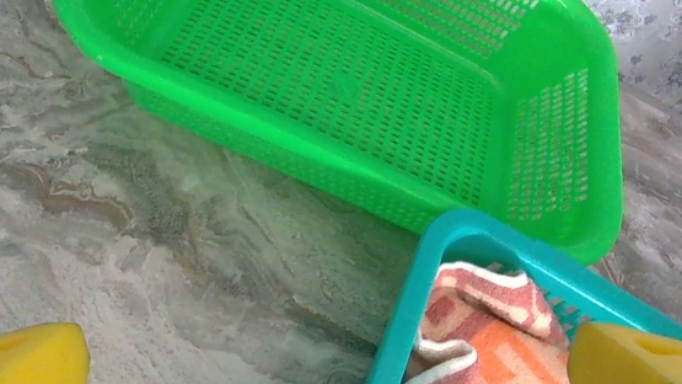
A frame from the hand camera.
<question>Is the gap between the gripper fingertips and the teal basket at (x=463, y=235) at most 10 cm, measured in a straight line?
A) Yes B) No</question>
<answer>B</answer>
<question>Does the teal basket at (x=463, y=235) appear to the left or to the right of the green basket at (x=312, y=21) in the frame?
A) left B) right</question>
<answer>B</answer>
<question>The direction from the green basket at (x=312, y=21) to the teal basket at (x=463, y=235) in the image: down or up?
A) down B) up</question>
<answer>A</answer>
<question>Does the green basket at (x=312, y=21) have to move farther from or closer to the camera to get to the teal basket at (x=463, y=235)?
A) farther B) closer</question>
<answer>B</answer>
